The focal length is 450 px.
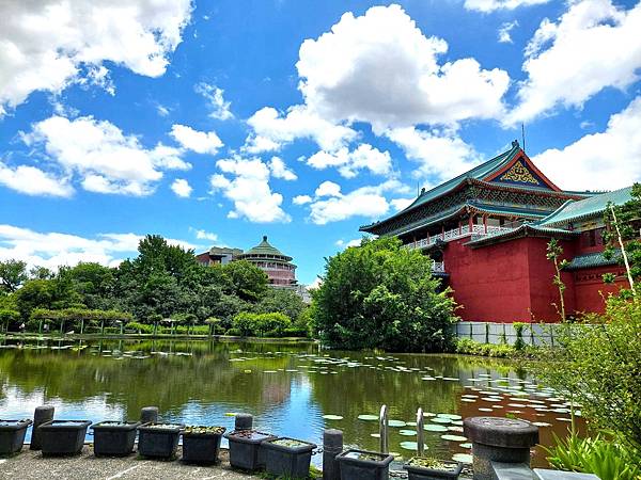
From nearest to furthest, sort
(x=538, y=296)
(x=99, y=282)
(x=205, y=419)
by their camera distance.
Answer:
(x=205, y=419) → (x=538, y=296) → (x=99, y=282)

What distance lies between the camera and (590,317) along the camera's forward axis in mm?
4051

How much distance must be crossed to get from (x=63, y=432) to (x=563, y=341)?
521 centimetres

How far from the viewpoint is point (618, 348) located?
3402 mm

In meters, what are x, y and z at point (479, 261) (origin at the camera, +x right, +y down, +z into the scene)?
(7.74, 1.07, 22.06)

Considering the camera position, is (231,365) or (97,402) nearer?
(97,402)

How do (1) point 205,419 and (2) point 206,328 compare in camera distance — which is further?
(2) point 206,328

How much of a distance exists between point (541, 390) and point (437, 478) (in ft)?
27.4

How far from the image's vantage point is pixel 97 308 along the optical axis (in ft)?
122

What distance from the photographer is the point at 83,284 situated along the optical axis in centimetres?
3950

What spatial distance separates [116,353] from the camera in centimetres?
1944

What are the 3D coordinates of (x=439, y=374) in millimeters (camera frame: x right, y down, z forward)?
(3560, 4038, 13516)

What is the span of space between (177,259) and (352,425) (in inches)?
1771

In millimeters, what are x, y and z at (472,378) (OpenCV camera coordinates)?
(4326, 3931, 12852)

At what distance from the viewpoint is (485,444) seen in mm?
3941

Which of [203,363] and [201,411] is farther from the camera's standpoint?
[203,363]

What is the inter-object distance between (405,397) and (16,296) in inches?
1316

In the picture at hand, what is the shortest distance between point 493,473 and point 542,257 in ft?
56.9

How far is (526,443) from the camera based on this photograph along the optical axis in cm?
377

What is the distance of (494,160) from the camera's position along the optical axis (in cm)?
2694

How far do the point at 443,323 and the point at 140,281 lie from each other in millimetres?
29113

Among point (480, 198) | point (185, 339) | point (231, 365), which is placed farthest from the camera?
point (185, 339)

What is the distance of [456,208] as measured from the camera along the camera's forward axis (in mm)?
24594
